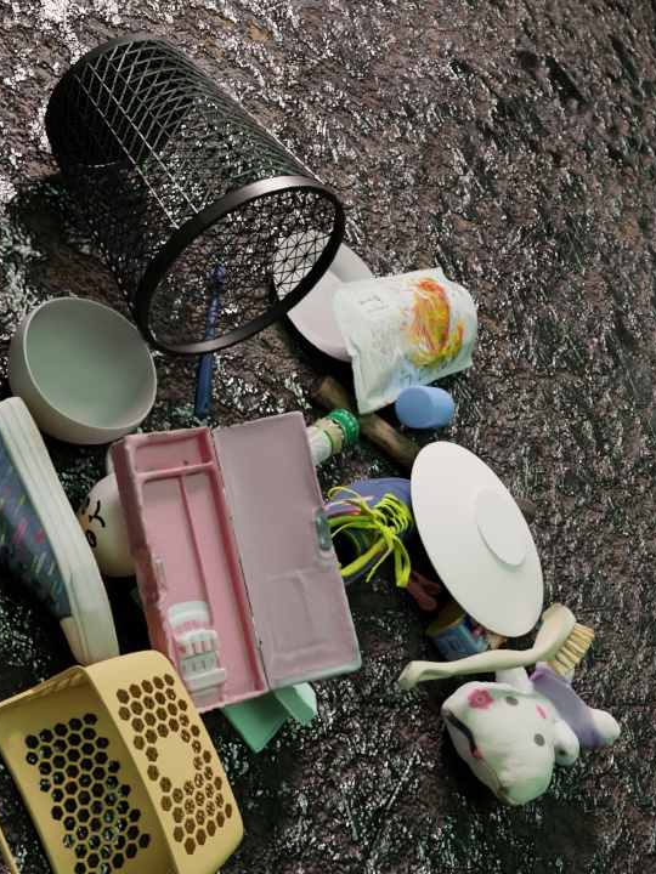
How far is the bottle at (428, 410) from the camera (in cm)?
129.2
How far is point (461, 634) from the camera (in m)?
1.168
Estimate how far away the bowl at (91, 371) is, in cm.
99.1
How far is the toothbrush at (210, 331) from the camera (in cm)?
115.1
